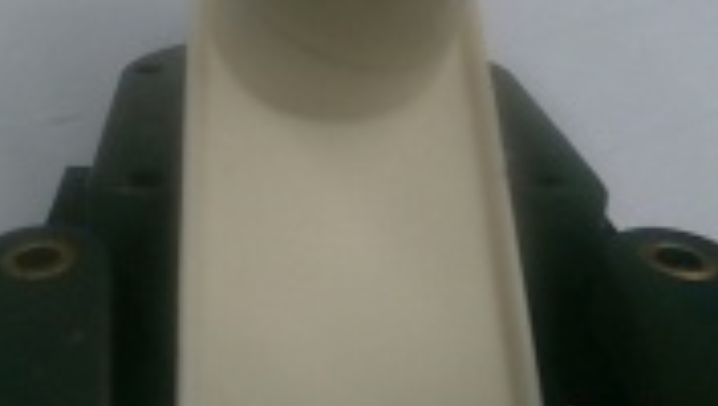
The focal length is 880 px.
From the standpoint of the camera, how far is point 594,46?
212mm

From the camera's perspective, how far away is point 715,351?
68mm

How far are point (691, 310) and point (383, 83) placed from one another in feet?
0.11

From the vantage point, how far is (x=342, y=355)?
0.07 meters

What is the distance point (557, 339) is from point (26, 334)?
45 mm

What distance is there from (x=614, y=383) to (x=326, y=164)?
3.0 cm

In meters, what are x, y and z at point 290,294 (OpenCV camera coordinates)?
(-0.006, 0.008, 0.076)

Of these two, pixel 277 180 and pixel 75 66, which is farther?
pixel 75 66

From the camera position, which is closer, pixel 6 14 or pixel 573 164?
pixel 573 164

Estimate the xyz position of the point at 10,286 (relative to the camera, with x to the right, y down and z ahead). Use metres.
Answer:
(-0.027, 0.007, 0.067)

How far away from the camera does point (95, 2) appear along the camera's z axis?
0.16 m

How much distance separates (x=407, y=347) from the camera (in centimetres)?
7.5

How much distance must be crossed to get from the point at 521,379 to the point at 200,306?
26 millimetres

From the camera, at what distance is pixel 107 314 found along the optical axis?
6.6cm

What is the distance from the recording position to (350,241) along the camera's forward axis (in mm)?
80

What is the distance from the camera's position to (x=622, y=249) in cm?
7.8

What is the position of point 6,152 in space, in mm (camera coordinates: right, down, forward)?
(-60, -8, 145)

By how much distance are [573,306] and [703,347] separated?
16 mm

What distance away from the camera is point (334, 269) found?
78mm

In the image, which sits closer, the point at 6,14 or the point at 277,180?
the point at 277,180
